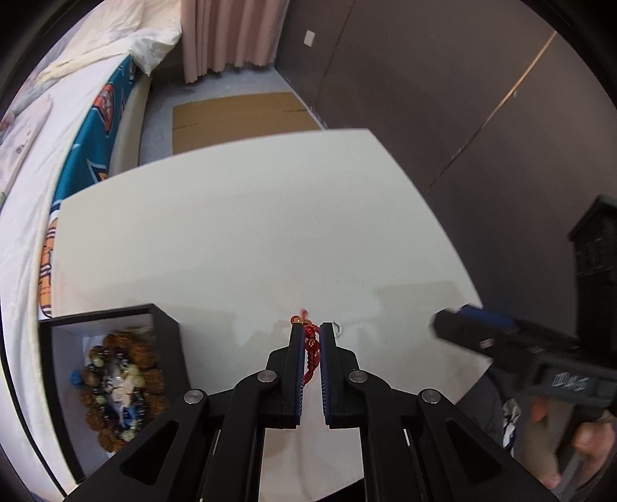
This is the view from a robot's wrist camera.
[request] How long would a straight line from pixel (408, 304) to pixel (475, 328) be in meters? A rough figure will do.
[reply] About 0.11 metres apart.
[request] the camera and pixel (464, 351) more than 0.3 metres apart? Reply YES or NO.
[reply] NO
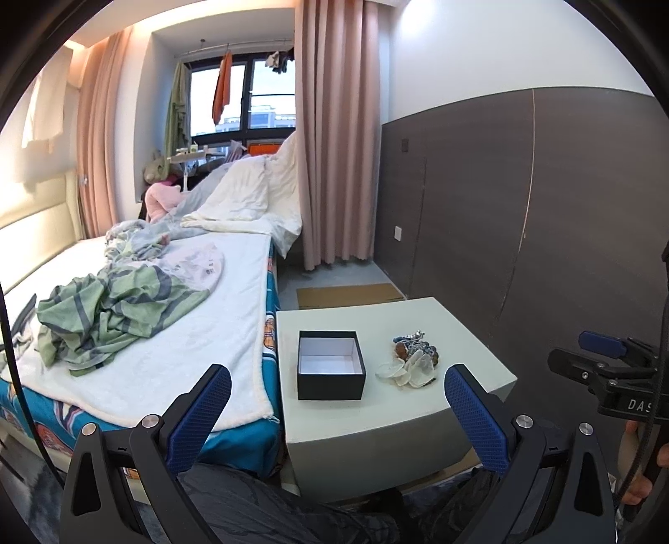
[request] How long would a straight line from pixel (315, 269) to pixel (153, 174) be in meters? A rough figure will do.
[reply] About 1.72 metres apart.
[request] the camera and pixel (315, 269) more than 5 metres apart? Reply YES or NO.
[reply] NO
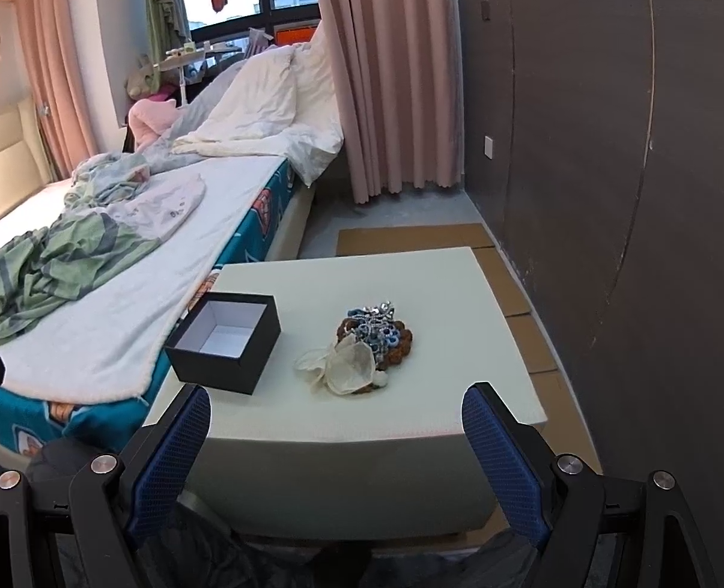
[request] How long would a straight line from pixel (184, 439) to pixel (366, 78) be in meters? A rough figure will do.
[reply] About 1.81 metres apart.
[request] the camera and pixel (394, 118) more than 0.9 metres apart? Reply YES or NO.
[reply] YES
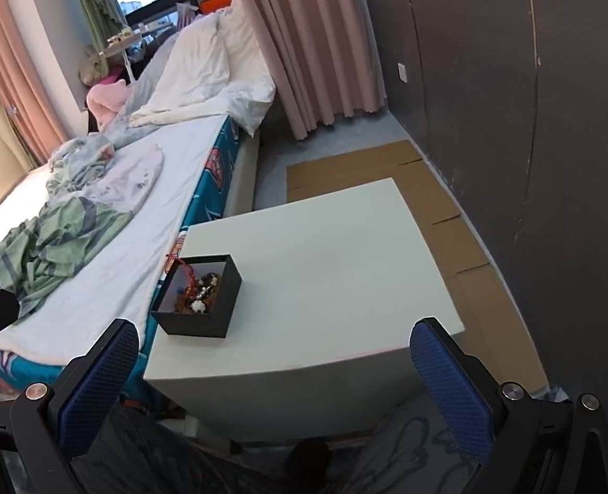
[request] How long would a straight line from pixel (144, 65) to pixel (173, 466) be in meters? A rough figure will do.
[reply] About 2.46 metres apart.
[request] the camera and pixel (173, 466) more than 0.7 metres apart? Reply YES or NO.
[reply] NO
